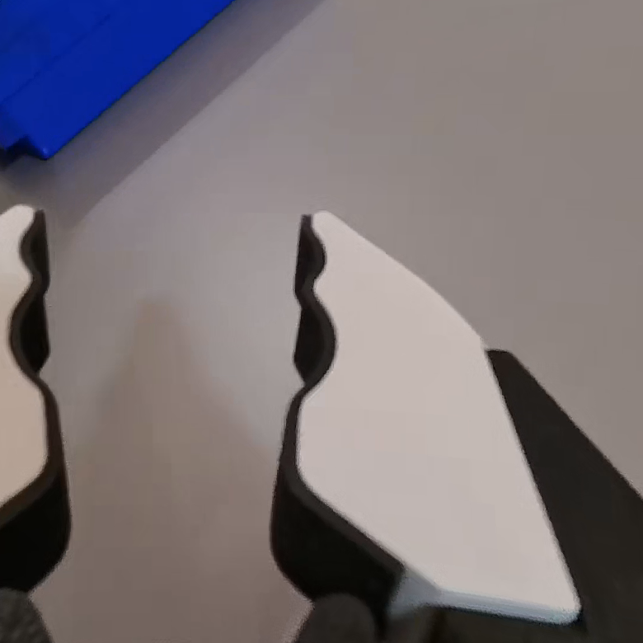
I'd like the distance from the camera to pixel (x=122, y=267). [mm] 309 mm
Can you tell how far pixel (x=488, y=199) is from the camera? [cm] 26.8 cm
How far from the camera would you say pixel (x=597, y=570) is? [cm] 7.6 cm
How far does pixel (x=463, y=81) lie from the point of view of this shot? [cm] 31.8 cm
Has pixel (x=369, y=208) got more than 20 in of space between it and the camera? no
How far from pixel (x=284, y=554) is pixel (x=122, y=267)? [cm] 25.1 cm
